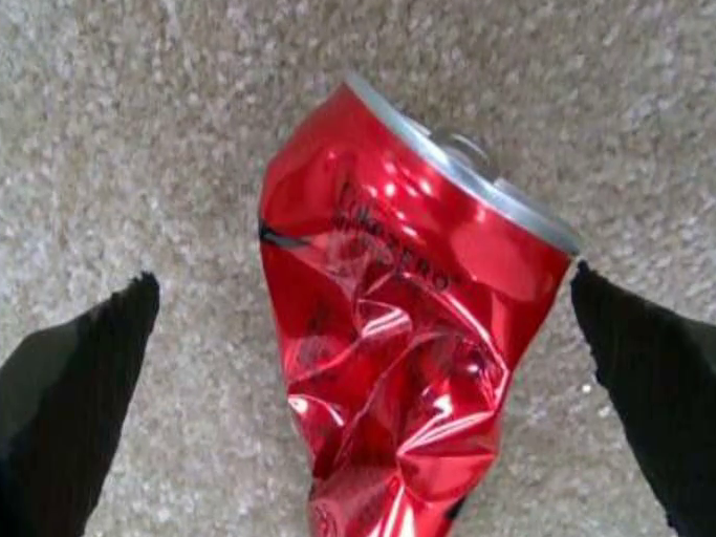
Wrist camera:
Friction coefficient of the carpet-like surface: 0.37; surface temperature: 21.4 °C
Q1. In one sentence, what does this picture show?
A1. A crumpled, shiny red drink can lies on a speckled beige-grey surface between two dark gripper fingers.

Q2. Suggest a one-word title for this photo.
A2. Crushed

Q3. Is it more than 30 centimeters from the camera to pixel (229, 396)?
A3. no

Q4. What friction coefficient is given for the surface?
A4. 0.37

Q5. Tell me the distance between the camera and the crushed red can near (399, 336). Measure in cm. Reply in plain English.
A5. Close to 9.6 centimeters.

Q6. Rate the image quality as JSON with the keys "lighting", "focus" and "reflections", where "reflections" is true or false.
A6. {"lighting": "bright", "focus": "slightly soft", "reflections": true}

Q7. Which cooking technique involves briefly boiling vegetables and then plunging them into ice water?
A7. Blanching

Q8. Say the depth of pixel (250, 209). Measure in cm. Reply in plain English.
A8. The camera is 14.0 centimeters from pixel (250, 209).

